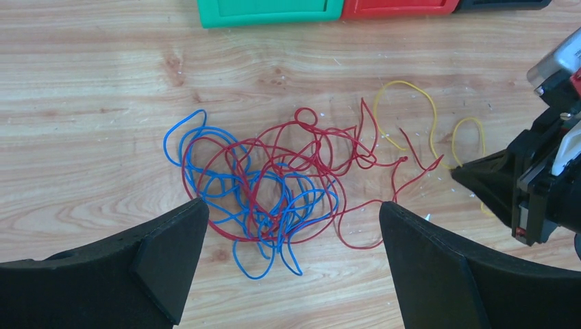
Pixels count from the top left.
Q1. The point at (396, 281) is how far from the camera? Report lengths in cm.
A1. 13 cm

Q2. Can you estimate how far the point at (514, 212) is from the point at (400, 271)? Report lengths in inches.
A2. 7 in

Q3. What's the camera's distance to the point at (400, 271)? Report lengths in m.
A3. 0.12 m

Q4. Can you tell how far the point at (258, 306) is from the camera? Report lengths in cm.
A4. 27 cm

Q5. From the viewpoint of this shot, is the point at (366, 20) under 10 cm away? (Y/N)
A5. N

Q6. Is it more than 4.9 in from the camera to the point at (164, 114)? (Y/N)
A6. Y

